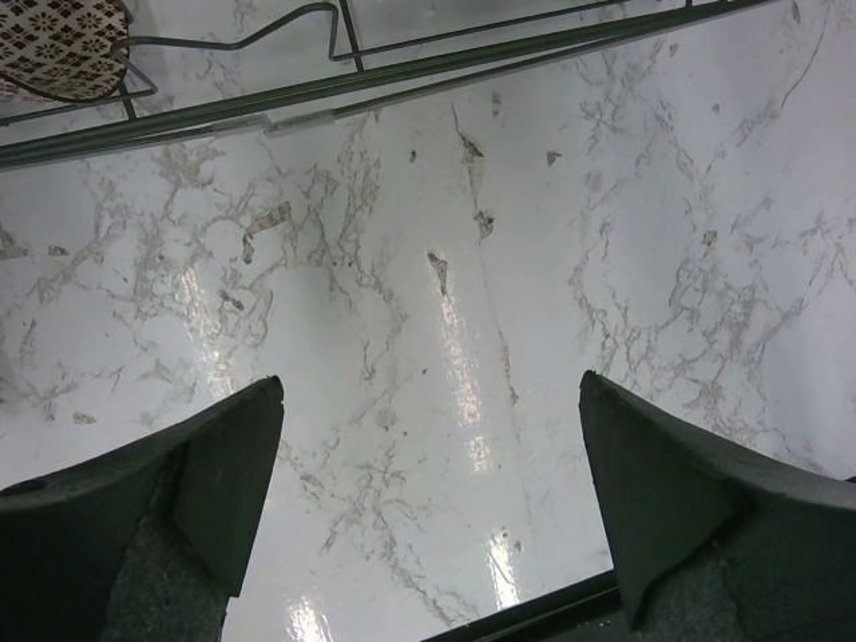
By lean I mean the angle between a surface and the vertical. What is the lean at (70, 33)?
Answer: Approximately 68°
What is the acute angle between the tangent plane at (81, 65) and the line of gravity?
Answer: Approximately 47°
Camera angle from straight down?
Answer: Approximately 17°
